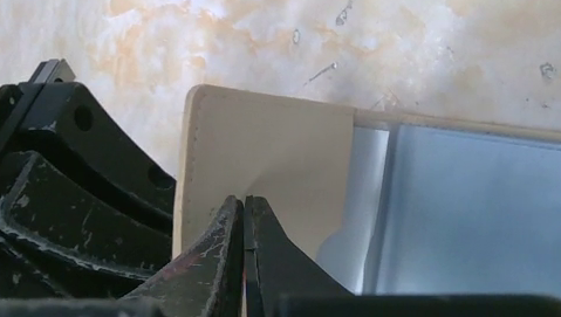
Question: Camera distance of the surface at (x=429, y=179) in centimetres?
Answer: Approximately 15.8 cm

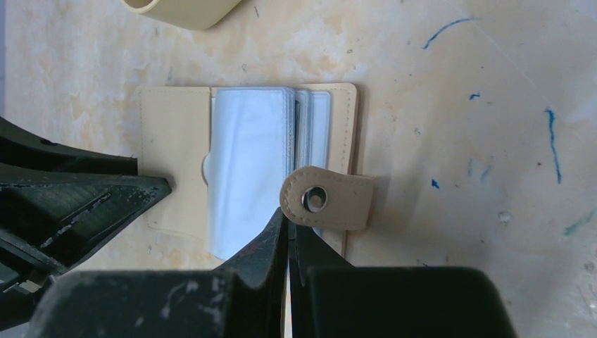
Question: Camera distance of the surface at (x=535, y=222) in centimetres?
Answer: Approximately 10.2 cm

